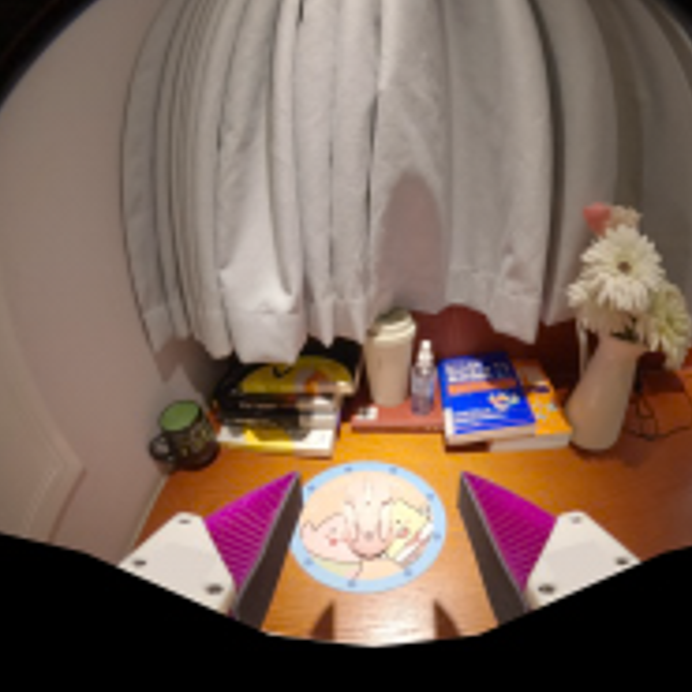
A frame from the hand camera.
<question>Is point (x=245, y=95) or is point (x=446, y=222) the farther one from the camera?</question>
<answer>point (x=446, y=222)</answer>
<question>Is point (x=637, y=233) or is point (x=129, y=446) the farther one from the camera?</question>
<answer>point (x=129, y=446)</answer>
<question>Is point (x=192, y=372) or is point (x=144, y=390) the farther one from the camera?</question>
<answer>point (x=192, y=372)</answer>
<question>what is distance of point (x=533, y=450) to the camera
I need it in millimetres.</question>
<answer>456 mm</answer>
<question>For the log: distance between point (x=637, y=233) and point (x=533, y=450) in millimetres?</question>
<answer>376 mm</answer>
